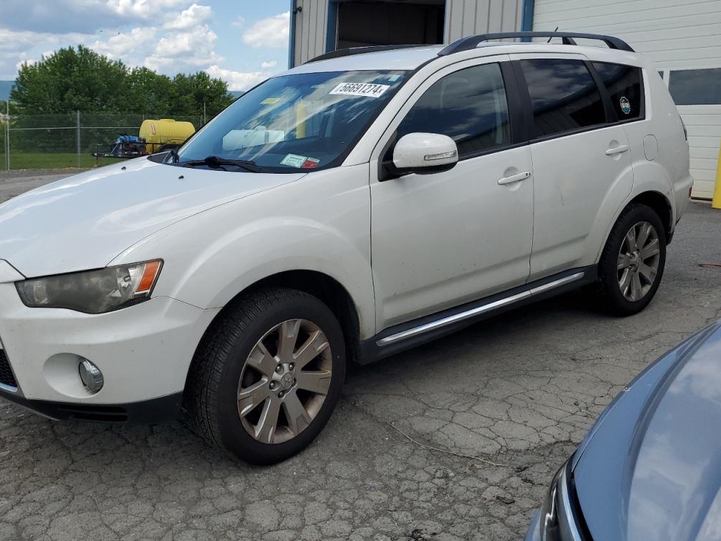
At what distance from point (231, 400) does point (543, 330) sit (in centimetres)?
260

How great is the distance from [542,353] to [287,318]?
2.01 metres

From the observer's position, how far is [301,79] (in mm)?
4162

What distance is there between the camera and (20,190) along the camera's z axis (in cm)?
1374

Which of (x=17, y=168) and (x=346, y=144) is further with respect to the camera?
(x=17, y=168)

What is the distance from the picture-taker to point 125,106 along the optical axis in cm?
7085

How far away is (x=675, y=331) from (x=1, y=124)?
26.9 meters

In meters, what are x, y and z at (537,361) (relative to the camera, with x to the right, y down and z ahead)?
(1.01, 0.52, 4.30)

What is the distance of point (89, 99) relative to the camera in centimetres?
6810

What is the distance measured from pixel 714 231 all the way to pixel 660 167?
14.2ft

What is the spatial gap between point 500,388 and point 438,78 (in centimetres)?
163

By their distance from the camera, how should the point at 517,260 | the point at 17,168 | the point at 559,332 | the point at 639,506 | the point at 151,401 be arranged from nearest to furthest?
the point at 639,506 < the point at 151,401 < the point at 517,260 < the point at 559,332 < the point at 17,168

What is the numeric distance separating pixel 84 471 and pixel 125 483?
8.7 inches

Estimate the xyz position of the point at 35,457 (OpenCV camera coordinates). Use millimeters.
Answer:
(-1410, 812, 3167)

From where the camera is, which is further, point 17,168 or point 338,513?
point 17,168

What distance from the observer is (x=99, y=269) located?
261 cm

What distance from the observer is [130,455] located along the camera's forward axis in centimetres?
321

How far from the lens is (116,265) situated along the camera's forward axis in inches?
103

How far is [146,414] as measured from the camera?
8.93 feet

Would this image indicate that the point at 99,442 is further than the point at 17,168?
No

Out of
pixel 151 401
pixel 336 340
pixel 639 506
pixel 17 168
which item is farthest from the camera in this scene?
pixel 17 168

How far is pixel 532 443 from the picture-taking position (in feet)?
10.8

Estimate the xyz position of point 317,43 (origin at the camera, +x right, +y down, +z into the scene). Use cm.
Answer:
(-104, -552, 1771)
